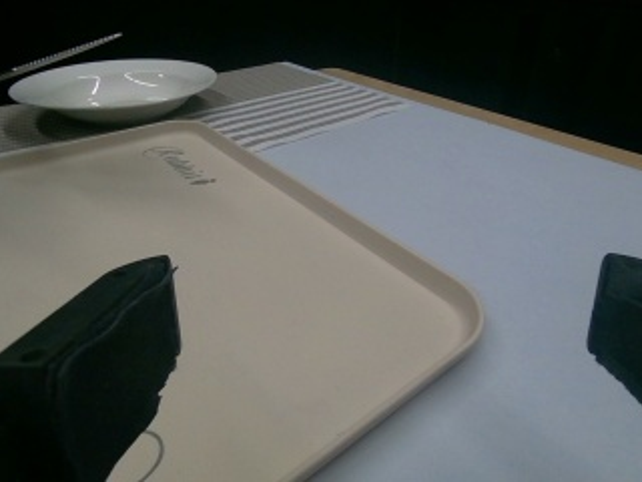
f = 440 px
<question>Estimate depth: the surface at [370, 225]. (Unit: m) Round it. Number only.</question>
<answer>0.28</answer>
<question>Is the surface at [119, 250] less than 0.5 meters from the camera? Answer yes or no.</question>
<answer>Yes</answer>
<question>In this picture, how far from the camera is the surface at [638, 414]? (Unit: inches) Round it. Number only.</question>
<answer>7</answer>
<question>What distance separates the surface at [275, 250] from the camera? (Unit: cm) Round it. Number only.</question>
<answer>28</answer>
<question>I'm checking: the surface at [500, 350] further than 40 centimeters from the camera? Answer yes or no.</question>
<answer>No</answer>
